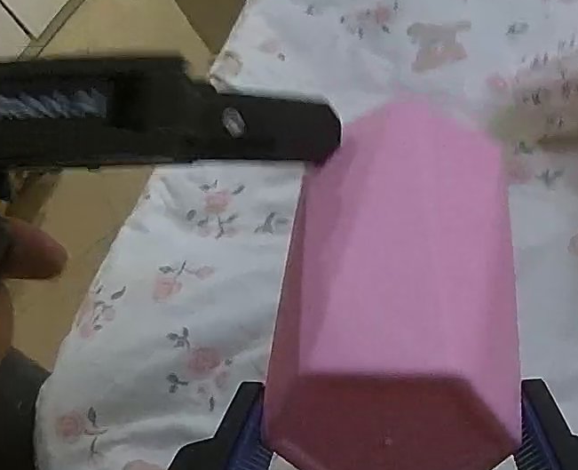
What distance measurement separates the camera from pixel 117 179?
4.628 feet

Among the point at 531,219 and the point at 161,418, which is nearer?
the point at 531,219

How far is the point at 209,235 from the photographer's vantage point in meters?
0.393

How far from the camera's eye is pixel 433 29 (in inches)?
16.33

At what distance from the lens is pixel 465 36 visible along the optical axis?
15.61 inches

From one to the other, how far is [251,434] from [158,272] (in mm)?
285

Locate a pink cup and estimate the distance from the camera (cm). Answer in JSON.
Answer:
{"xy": [406, 277], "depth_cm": 10.5}

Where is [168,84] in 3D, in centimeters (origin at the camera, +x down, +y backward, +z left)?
(-3.0, -10.5, 2.5)

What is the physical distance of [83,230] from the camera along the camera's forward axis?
1.366 meters

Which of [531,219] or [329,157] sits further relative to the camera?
[531,219]

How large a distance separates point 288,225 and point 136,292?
0.115 metres

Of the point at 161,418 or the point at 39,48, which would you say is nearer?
the point at 161,418

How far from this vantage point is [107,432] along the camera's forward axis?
1.039ft

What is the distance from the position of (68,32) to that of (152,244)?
2.336 meters

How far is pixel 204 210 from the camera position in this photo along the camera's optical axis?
1.329ft

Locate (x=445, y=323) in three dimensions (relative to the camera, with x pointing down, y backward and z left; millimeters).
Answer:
(16, -97, -28)

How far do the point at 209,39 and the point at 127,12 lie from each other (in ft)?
3.809

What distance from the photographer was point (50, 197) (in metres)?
1.529
